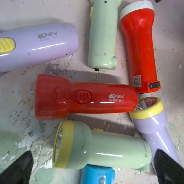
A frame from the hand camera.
| end effector to the pale green flashlight at (x=101, y=148) axial (metres) | 0.028 |
